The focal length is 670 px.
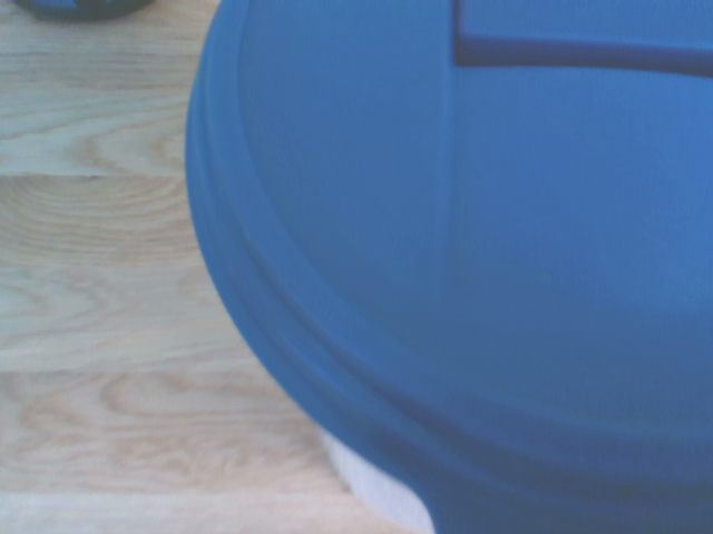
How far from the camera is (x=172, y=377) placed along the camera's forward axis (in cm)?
30.1

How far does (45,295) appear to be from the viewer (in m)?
0.316

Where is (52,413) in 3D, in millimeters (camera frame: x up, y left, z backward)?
(-66, 132, -295)

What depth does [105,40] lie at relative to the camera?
14.89 inches

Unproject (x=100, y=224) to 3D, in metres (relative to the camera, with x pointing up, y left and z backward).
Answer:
(0.018, 0.125, -0.332)

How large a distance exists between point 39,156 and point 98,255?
6.7 cm

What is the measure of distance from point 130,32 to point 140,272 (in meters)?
0.147

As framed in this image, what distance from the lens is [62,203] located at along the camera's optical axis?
1.104 ft

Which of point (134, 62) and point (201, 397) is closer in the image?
point (201, 397)

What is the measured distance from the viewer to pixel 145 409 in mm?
295

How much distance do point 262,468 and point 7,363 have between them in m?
0.124

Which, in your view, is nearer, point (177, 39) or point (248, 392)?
point (248, 392)

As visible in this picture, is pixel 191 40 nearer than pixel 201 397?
No

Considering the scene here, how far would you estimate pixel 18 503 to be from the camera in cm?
28.0

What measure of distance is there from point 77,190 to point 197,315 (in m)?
0.093

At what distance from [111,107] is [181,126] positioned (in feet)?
0.129

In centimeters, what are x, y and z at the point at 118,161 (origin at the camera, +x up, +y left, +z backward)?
(5.0, 12.2, -34.6)

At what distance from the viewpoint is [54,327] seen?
31.0 centimetres

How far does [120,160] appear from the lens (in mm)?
346

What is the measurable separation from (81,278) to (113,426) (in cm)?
7.3

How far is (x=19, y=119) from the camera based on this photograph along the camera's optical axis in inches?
14.03
